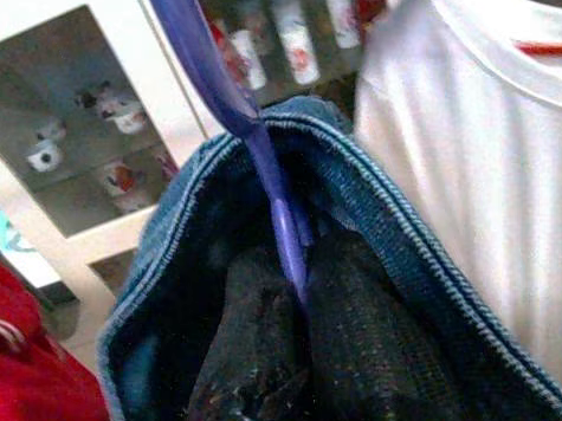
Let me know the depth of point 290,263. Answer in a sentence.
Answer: Relative to the camera, point 290,263 sits at a depth of 8.3 cm.
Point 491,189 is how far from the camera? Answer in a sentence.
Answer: Along the camera's viewing axis, point 491,189 is 30.3 cm out.
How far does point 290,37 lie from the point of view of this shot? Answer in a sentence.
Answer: From the viewpoint of this photo, point 290,37 is 78.5 cm away.
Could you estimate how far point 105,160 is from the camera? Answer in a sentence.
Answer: Measured from the camera, point 105,160 is 87.6 cm away.
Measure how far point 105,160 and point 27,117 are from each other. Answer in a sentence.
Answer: The vector from point 105,160 to point 27,117 has a length of 15.3 cm.
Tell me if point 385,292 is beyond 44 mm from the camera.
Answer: Yes
